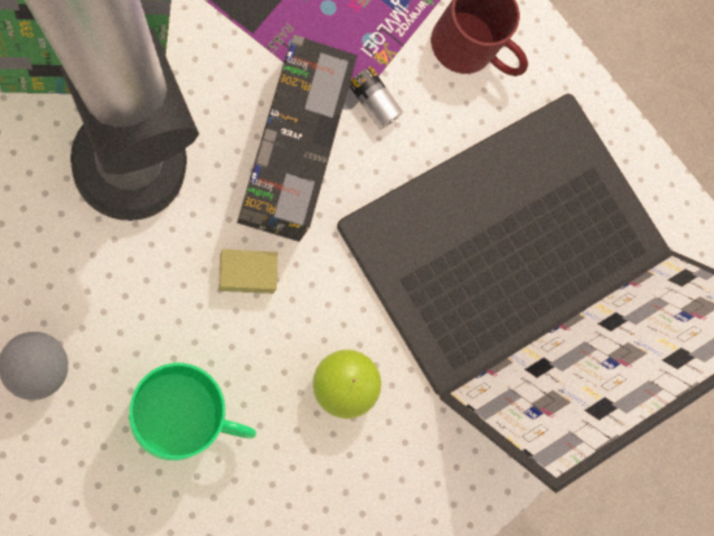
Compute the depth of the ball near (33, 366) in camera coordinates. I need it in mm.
999
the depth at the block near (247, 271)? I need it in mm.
1100
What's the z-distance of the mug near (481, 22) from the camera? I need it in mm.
1239
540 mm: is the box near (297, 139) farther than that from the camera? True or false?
True.
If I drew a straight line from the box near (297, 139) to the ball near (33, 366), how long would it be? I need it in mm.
344
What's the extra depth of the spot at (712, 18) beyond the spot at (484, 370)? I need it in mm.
1108
